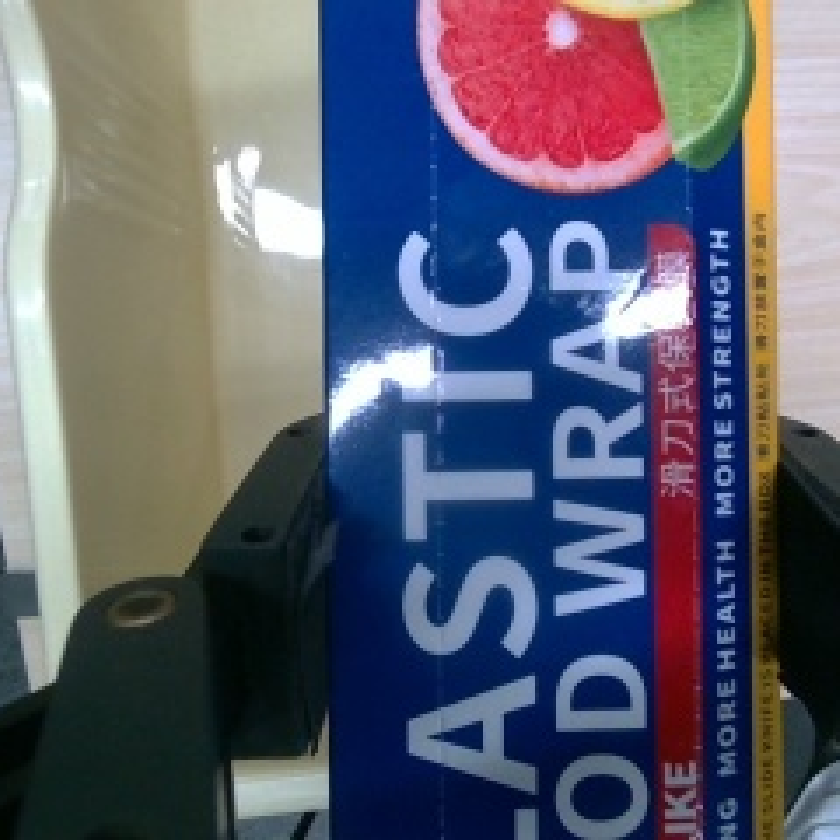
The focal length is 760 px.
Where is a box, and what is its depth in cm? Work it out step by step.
Pixel: (554, 355)
Edge pixels: (332, 420), (776, 417)
Size in pixels = √((776 − 332)² + (420 − 417)²) = 444 px
Physical size ≈ 5.0 cm
Distance = focal length × physical size ÷ size in pixels = 760 × 5.0 ÷ 444 = 8.6 cm
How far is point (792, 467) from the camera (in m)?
0.09
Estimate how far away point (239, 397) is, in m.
0.33
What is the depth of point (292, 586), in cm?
7.1
